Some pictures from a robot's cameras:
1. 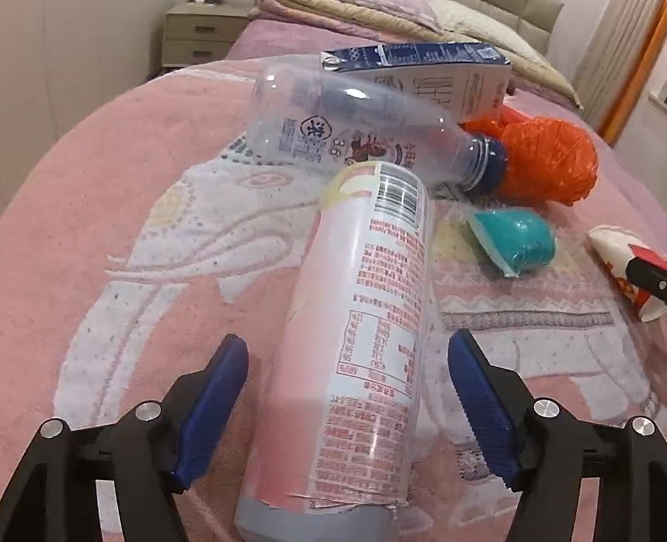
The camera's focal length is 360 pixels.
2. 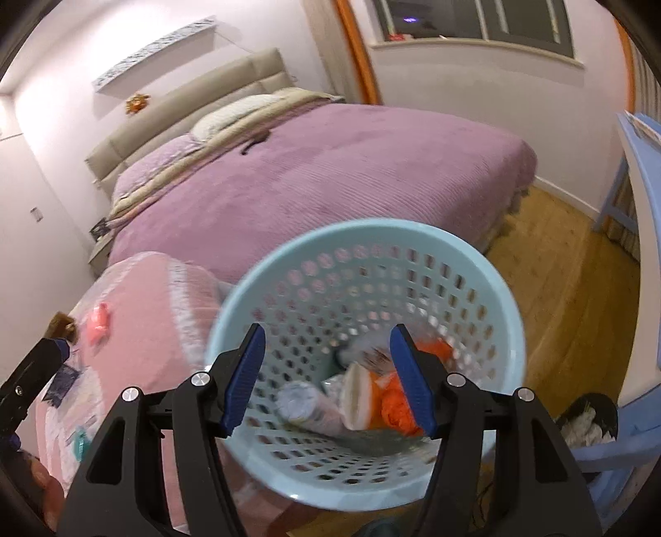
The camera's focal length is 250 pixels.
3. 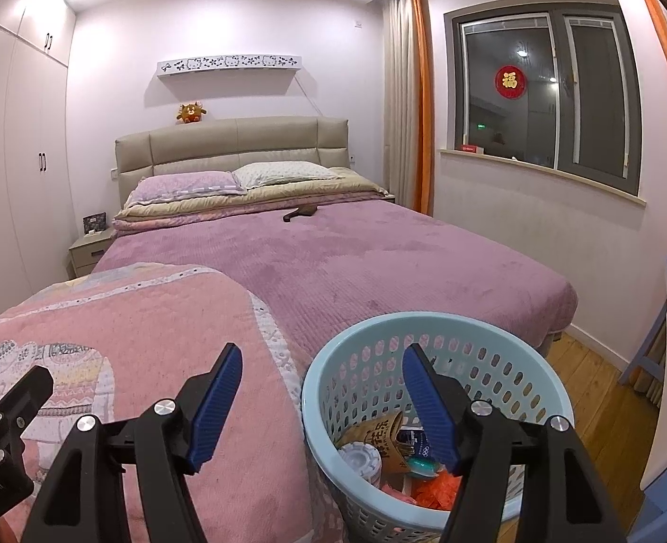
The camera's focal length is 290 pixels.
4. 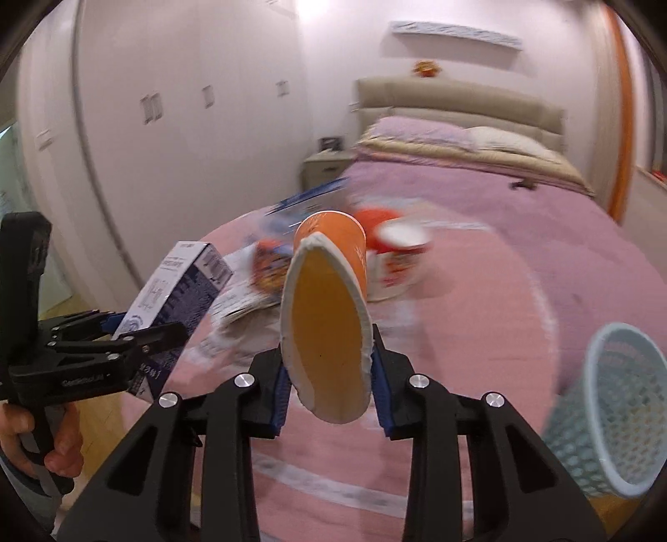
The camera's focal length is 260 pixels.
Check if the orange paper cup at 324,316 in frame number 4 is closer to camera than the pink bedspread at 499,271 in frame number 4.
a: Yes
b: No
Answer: a
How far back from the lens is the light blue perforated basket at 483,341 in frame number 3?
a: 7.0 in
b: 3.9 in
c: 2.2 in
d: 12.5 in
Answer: d
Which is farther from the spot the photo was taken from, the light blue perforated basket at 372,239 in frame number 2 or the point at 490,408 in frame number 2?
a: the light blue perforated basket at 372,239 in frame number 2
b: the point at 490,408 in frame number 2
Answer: a
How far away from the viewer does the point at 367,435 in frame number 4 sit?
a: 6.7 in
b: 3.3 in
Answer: a
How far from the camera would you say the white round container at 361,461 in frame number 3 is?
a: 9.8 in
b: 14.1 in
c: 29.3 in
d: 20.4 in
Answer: a
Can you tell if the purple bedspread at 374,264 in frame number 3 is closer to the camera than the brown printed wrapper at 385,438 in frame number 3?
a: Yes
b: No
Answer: b
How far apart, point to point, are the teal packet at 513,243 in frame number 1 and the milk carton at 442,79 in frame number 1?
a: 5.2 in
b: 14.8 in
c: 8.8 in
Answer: a
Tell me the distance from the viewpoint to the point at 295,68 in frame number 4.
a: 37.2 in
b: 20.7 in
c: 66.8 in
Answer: c
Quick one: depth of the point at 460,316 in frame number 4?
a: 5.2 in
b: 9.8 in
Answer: b
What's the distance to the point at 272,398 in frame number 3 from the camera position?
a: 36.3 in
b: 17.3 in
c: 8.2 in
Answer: c
